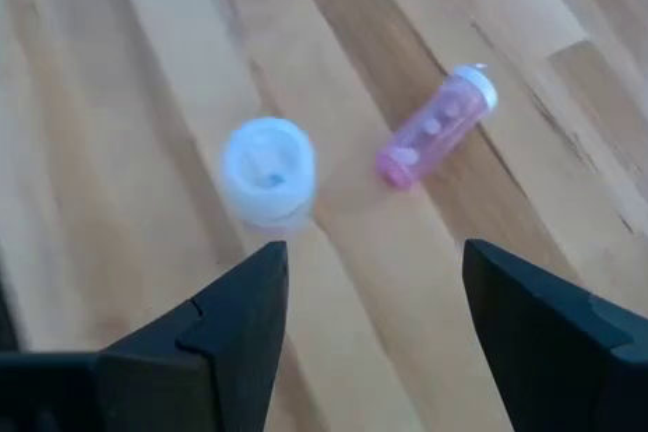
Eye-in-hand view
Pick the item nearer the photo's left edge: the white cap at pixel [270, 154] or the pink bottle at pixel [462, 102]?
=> the white cap
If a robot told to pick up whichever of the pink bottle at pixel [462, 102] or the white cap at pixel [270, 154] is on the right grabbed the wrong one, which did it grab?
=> the white cap
